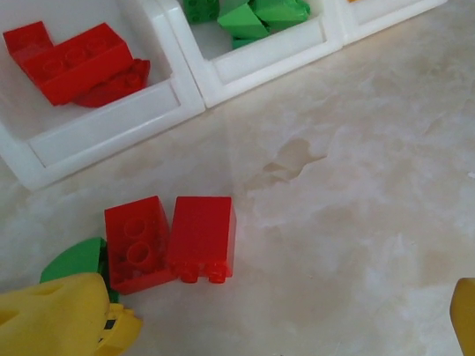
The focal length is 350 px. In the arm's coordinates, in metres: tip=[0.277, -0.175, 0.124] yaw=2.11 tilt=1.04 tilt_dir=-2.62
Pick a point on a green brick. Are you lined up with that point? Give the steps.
Green brick: at (75, 257)
Spot straight below the gripper: (271, 345)
Error right in the picture ≈ -0.105 m
Error up in the picture ≈ 0.037 m
Picture right, in the arm's axes = (cos(yaw), sin(yaw)) = (cos(2.11), sin(2.11)) = (-0.513, 0.858)
Picture up, in the arm's axes = (-sin(yaw), cos(yaw)) = (-0.858, -0.513)
Move = error right × picture right + error up × picture up = -0.105 × (-0.513, 0.858) + 0.037 × (-0.858, -0.513) = (0.022, -0.109) m
Goal = tip + move = (0.277, -0.175) + (0.022, -0.109) = (0.299, -0.284) m
Length of the move = √(0.022² + (-0.109)²) = 0.111 m
Lined up (within 0.02 m)? 0.111 ≥ 0.02, so no
